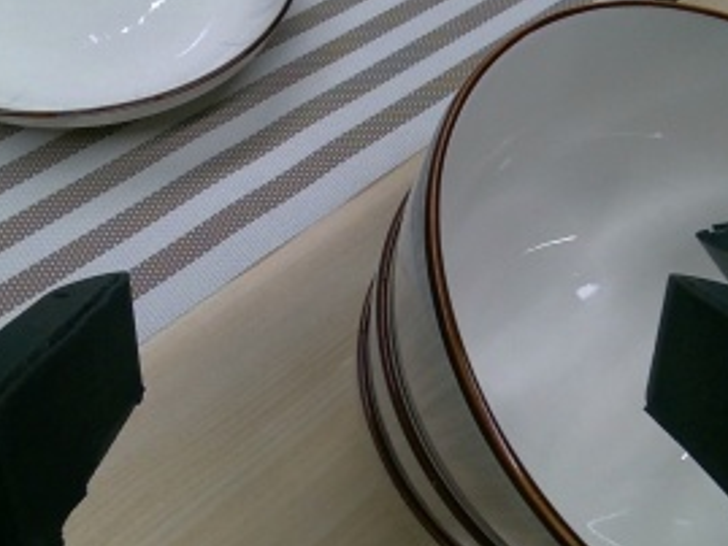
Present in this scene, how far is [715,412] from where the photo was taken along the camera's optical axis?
7.9 centimetres

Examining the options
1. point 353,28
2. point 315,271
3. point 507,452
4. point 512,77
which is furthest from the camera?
point 353,28

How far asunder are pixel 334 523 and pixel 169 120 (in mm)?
169

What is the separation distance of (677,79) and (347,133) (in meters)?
0.142

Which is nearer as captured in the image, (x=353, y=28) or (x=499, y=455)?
(x=499, y=455)

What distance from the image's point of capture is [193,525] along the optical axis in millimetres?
177

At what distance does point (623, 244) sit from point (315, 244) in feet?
0.357

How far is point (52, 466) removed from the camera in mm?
70

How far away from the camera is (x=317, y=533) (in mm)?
181

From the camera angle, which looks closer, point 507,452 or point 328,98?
point 507,452

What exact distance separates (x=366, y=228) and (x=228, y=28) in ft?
0.368

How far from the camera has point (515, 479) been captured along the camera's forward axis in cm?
7.5

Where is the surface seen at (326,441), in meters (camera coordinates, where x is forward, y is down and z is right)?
(0.194, 0.056, -0.013)

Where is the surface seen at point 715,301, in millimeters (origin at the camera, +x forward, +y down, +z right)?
(79, 4, 46)

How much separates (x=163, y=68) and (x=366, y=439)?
0.172 meters

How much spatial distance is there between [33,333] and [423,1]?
0.897 ft

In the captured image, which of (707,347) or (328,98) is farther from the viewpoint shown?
(328,98)

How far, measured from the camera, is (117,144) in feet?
0.763

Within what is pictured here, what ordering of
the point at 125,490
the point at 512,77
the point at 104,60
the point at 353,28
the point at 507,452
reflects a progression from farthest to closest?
the point at 353,28, the point at 104,60, the point at 125,490, the point at 512,77, the point at 507,452

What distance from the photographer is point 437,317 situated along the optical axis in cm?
8.2

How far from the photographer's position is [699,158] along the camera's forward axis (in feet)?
0.473

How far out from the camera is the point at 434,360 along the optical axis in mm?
85

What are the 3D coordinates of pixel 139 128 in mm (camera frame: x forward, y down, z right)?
(237, -60, -92)
